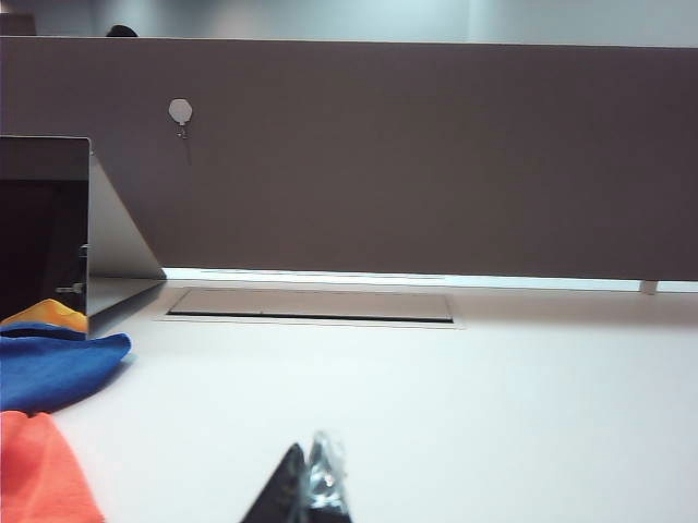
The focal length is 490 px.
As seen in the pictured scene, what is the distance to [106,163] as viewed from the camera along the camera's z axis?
705mm

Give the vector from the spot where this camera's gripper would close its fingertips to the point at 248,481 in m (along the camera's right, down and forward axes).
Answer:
(-0.069, 0.124, 0.266)

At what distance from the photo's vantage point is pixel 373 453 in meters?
0.392

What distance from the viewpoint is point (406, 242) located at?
73.2 cm

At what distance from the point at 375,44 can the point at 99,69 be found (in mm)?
368

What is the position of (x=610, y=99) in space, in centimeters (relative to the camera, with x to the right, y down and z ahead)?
(33.6, -21.2, 65.9)

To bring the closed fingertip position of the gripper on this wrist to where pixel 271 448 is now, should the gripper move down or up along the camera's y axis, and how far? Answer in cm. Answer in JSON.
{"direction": "down", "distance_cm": 11.3}

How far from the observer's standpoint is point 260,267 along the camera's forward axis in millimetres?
751

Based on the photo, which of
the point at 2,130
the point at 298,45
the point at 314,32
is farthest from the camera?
the point at 314,32

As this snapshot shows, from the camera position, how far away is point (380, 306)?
2.214ft

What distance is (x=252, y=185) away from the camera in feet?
2.329

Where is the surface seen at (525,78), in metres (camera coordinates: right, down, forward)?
(0.222, -0.237, 0.653)

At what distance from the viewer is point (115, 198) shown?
60.5cm

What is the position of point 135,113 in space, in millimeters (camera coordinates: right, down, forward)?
(-300, -200, 681)

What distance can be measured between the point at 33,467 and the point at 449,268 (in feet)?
1.822

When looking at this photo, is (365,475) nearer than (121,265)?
Yes

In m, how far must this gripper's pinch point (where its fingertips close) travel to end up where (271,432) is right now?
0.342

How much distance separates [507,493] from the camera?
35.6 centimetres

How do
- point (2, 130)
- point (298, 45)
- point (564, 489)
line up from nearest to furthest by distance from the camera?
point (564, 489) → point (298, 45) → point (2, 130)

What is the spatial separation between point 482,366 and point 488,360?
1.7 cm

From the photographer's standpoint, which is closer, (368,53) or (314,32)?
(368,53)

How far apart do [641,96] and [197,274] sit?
68.1 centimetres

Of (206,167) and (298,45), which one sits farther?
(206,167)

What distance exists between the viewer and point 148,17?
413.6 centimetres

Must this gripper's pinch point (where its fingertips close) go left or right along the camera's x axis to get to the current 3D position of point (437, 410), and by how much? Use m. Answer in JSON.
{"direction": "right", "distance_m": 0.084}

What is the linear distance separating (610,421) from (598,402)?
30mm

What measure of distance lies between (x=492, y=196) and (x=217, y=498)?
528mm
